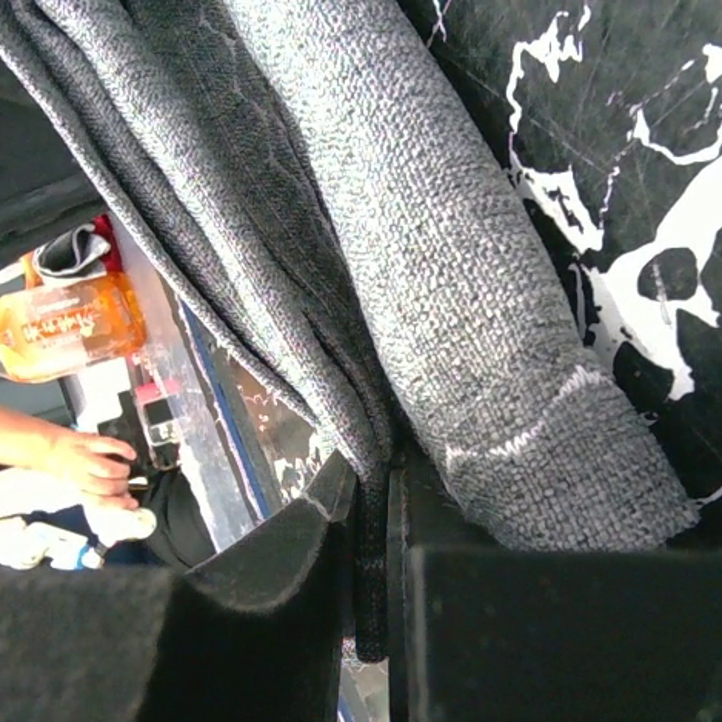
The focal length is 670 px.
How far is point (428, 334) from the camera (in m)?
0.10
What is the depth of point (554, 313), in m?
0.09
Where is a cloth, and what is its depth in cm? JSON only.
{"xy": [279, 147], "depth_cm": 12.2}
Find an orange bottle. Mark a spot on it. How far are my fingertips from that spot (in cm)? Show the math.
Where the fingertips would meet: pixel (378, 455), depth ≈ 14.9 cm
Orange bottle: pixel (56, 327), depth ≈ 72.8 cm
Ahead = object depth − fingertip depth = 72.8 − 14.9 = 57.9 cm
Right of the fingertips ≈ -38.4 cm
Down from the fingertips ≈ -7.1 cm
Distance = √(ahead² + right² + down²) = √(57.9² + (-38.4)² + (-7.1)²) = 69.8 cm
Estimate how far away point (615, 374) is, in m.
0.09
